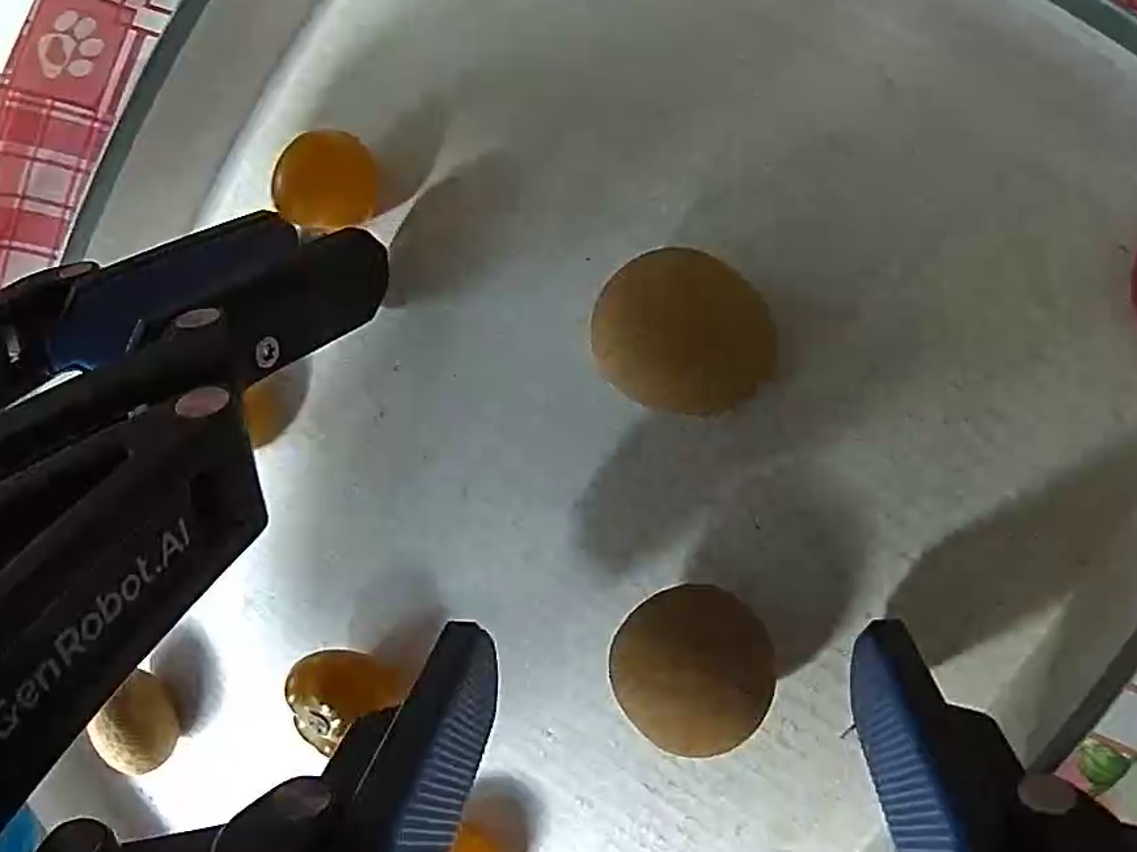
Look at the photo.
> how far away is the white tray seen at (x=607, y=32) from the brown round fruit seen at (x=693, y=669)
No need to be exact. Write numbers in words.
Eleven centimetres
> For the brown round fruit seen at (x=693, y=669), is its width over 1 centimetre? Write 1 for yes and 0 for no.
1
